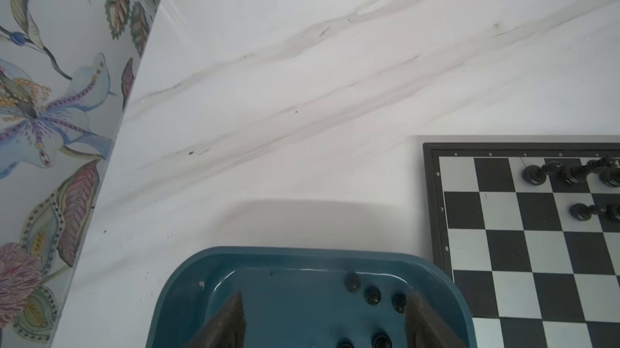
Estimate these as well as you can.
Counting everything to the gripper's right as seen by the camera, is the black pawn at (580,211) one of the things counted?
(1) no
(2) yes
2
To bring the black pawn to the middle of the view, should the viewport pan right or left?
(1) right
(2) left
1
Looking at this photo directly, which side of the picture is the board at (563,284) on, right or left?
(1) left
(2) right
2
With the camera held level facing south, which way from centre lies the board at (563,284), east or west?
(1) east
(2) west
2
